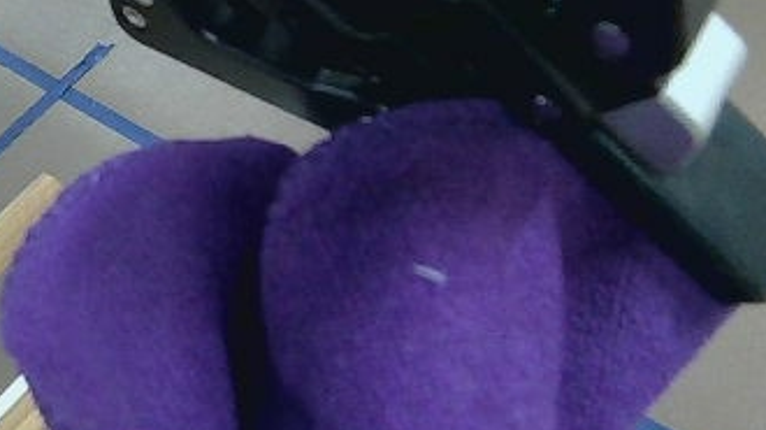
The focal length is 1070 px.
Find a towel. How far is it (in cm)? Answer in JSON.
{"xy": [344, 380], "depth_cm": 12.2}
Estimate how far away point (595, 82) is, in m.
0.14
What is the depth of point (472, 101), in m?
0.15
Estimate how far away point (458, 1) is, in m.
0.14
